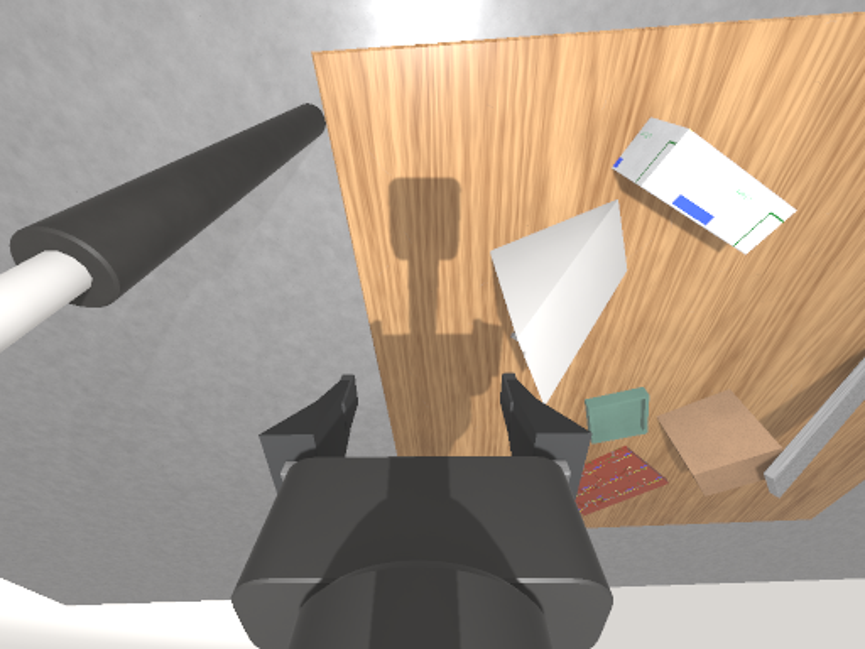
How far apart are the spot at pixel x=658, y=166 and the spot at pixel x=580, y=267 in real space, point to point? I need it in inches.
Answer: 3.5 inches
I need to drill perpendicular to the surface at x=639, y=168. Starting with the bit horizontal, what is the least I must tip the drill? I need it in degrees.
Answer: 0°
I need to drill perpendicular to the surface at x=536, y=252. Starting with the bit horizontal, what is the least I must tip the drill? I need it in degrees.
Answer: 0°
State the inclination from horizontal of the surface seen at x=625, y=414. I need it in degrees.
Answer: 1°
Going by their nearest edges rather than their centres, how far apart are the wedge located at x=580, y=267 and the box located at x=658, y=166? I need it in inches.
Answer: 0.7 inches
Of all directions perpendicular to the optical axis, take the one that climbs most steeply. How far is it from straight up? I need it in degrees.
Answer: 52°
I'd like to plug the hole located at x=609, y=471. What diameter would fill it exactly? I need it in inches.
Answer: 2.1 inches
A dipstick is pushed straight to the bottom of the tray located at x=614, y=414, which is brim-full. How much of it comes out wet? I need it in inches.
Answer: 0.4 inches
